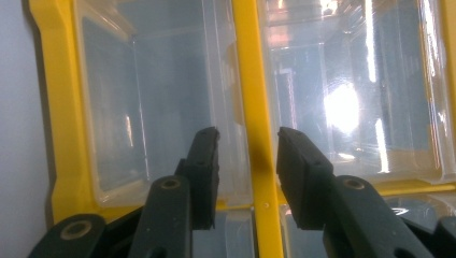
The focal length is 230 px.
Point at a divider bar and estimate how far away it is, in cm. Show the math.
Pixel: (253, 123)
Endpoints: (246, 130), (270, 127)
Span in pixels = √((270 − 246)² + (130 − 127)²) = 24 px
True span ≈ 1.2 cm
Depth = focal length × true span ÷ span in pixels = 230 × 1.2 ÷ 24 = 11.5 cm
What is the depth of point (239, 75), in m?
0.115
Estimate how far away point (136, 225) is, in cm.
6.7
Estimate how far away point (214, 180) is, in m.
0.081
